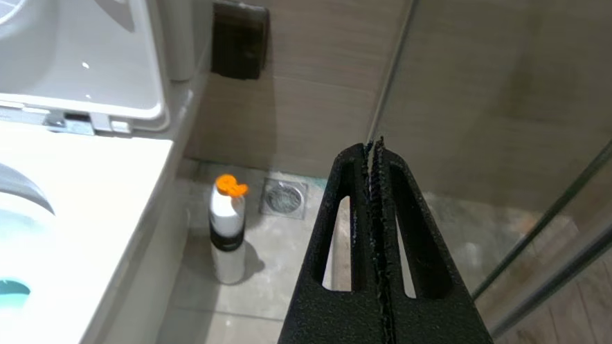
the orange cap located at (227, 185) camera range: 67.9 centimetres.
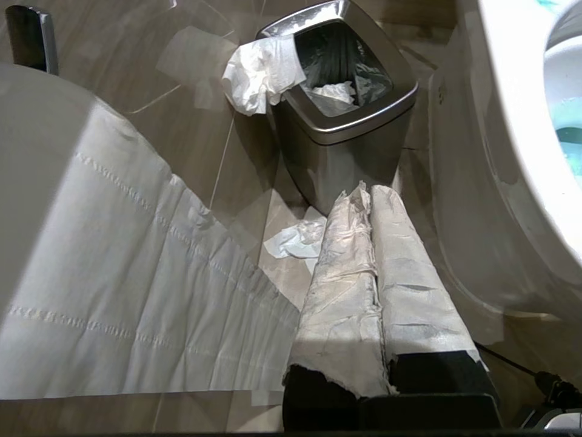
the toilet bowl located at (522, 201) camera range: 33.1 centimetres.
